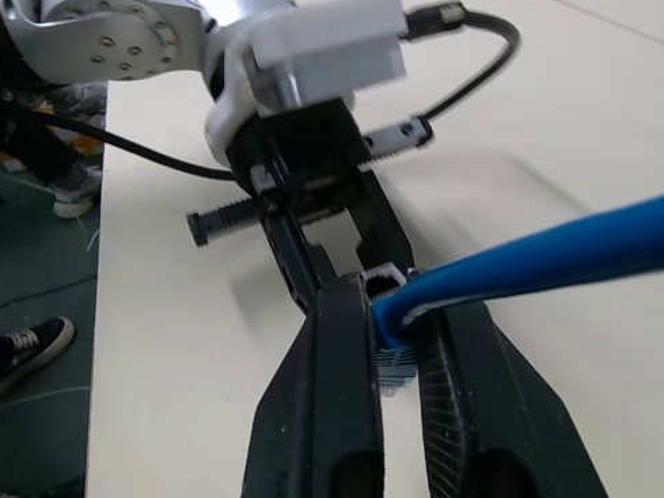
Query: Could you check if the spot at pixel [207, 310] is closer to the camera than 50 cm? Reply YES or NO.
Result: YES
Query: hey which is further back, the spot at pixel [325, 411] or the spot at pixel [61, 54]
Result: The spot at pixel [61, 54]
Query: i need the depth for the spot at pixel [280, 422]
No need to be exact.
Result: 6 cm
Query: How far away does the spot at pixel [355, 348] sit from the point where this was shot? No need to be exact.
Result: 7 cm
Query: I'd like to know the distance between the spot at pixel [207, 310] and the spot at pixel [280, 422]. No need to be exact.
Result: 19 cm
